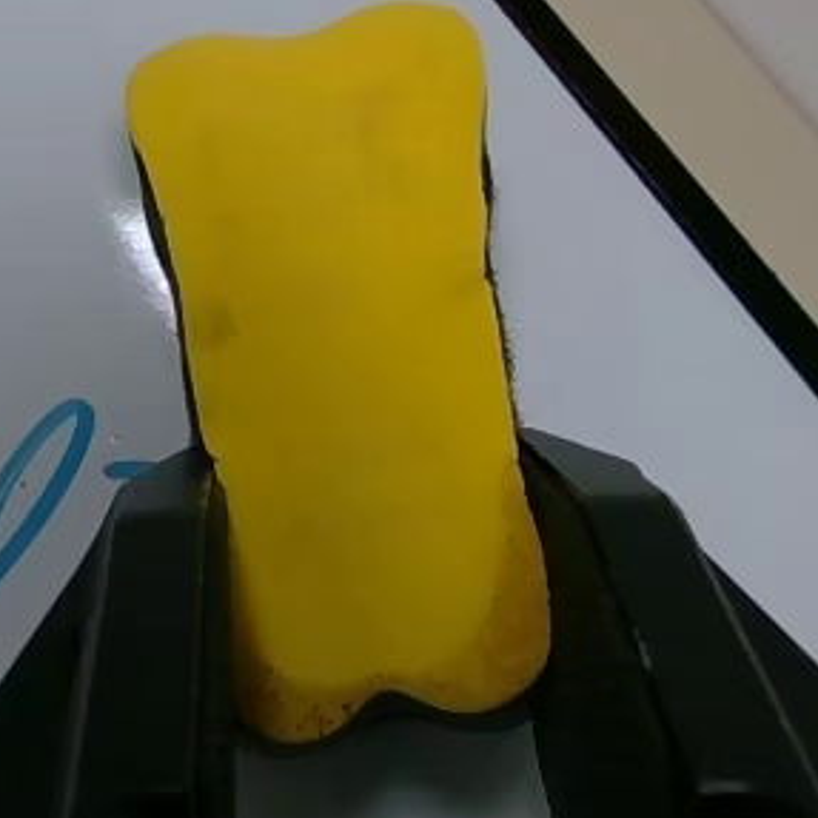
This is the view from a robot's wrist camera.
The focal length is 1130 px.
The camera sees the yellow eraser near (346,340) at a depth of 9 cm.
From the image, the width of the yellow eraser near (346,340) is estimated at 3 cm.
